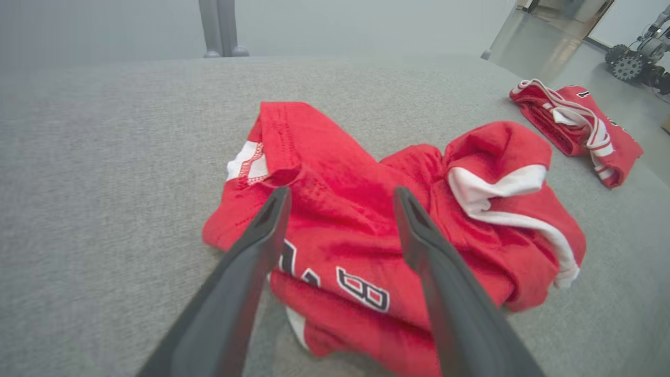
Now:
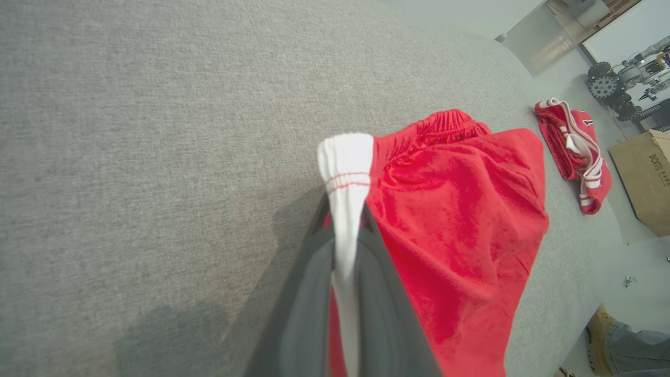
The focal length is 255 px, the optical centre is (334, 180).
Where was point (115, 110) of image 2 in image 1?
[59, 174]
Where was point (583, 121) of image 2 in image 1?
[577, 95]
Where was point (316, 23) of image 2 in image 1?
[251, 80]
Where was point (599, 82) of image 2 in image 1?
[620, 65]
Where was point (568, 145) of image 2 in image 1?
[558, 120]
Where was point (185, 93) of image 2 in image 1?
[118, 152]
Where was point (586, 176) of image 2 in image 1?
[590, 144]
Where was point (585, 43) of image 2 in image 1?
[590, 35]
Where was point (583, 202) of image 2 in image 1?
[602, 175]
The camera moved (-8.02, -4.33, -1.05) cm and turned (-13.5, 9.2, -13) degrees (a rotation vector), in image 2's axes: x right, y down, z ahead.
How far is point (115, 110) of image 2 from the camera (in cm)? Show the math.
In image 1: (59, 174)
Lens distortion: too large to triangulate
Depth ≈ 12.9 cm
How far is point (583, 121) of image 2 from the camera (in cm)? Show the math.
In image 1: (577, 95)
Lens distortion: too large to triangulate
Depth ≈ 42.8 cm
